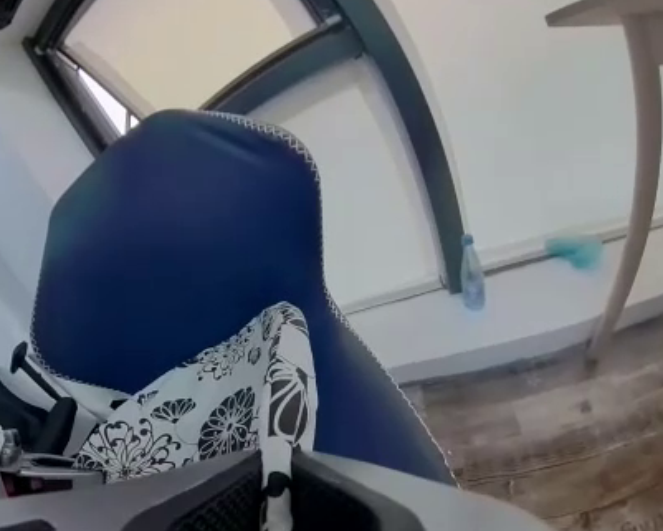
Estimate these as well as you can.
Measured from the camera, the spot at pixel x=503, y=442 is 49.0 cm away.
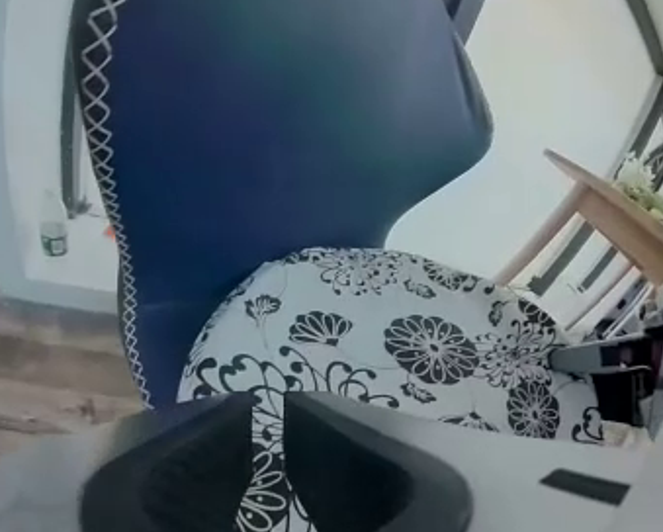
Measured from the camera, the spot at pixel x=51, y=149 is 46.8 cm away.
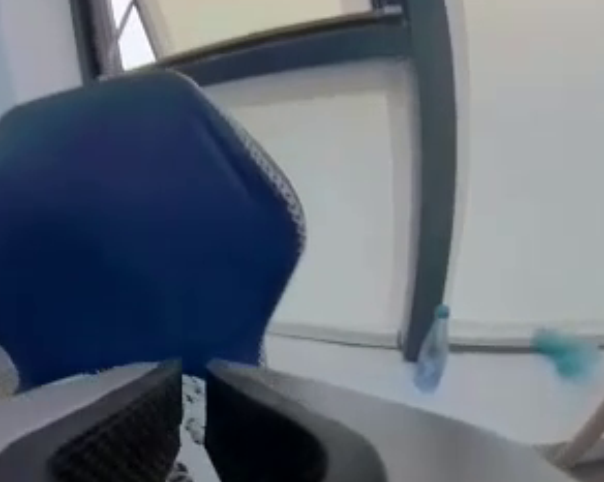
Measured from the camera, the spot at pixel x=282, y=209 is 29.3 cm away.
